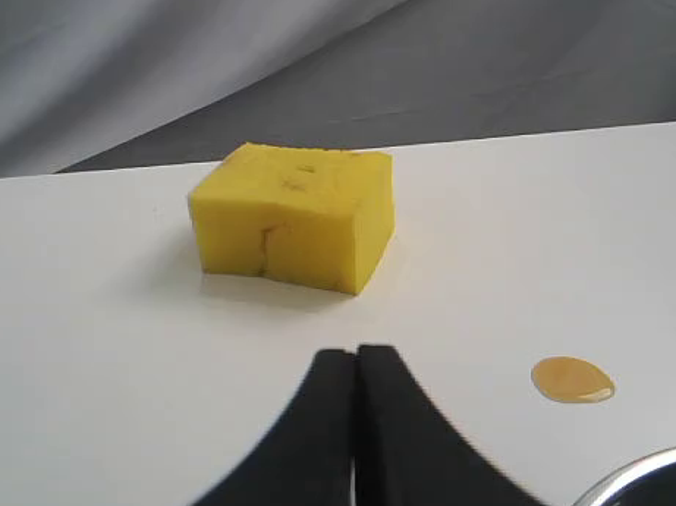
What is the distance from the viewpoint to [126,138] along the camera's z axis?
114.8 cm

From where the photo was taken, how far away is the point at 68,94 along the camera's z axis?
43.22 inches

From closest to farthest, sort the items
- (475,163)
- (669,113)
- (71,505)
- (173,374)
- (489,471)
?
(489,471), (71,505), (173,374), (475,163), (669,113)

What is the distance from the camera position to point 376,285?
1.633 ft

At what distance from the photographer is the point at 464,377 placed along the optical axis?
41.4 cm

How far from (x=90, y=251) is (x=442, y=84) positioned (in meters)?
0.784

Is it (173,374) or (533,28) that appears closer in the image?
(173,374)

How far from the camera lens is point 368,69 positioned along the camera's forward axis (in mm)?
1166

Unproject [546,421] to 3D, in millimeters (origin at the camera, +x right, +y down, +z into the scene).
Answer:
(109, 88, 381)

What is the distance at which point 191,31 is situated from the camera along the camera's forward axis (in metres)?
1.075

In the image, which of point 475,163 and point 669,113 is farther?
point 669,113

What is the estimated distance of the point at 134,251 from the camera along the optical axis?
555 millimetres

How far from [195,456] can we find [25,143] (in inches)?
35.35

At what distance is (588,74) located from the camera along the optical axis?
3.962ft

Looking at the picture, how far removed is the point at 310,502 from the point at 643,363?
15.30 inches

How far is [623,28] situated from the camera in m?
1.171

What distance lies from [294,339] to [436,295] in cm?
10.2

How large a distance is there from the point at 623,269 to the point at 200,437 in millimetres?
303

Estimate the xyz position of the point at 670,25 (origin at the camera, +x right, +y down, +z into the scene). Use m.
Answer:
(0.543, -0.371, 1.173)

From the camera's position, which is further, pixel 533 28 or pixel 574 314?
pixel 533 28

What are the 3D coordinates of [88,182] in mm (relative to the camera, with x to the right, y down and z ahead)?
(-228, -65, 667)

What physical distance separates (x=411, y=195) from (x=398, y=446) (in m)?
0.534

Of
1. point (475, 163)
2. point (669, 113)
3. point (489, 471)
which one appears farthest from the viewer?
point (669, 113)
